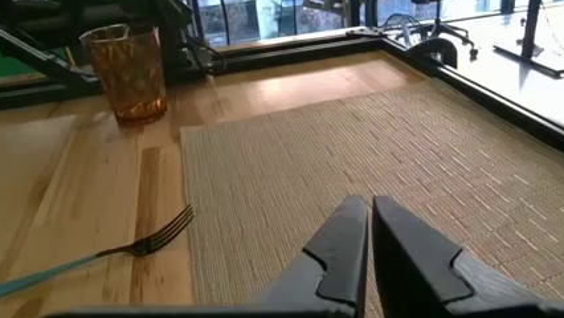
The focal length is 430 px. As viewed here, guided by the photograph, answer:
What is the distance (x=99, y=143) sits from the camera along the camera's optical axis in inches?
20.85

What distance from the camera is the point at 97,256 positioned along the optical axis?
13.79 inches

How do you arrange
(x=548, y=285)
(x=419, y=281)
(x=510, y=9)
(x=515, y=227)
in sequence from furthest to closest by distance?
(x=510, y=9)
(x=515, y=227)
(x=548, y=285)
(x=419, y=281)

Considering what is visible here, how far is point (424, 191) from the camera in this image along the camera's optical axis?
37.8cm

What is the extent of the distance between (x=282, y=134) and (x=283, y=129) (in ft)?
0.041

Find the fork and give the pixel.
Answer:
(74, 264)

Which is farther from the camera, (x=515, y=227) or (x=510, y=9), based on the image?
(x=510, y=9)

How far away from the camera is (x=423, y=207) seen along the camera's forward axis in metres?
0.359

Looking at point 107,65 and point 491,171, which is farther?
point 107,65

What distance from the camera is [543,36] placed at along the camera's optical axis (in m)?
3.182

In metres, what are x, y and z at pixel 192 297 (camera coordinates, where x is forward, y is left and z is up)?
(0.303, 0.059, -0.093)

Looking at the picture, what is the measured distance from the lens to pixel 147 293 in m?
0.311

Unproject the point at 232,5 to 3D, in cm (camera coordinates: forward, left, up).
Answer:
(308.3, 34.6, 108.9)

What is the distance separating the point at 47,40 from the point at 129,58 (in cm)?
51.0

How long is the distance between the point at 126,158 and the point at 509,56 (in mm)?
3137

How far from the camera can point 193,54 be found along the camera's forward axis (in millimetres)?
690

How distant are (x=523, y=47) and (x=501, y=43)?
0.363m

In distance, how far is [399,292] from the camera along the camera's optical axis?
3.14 inches
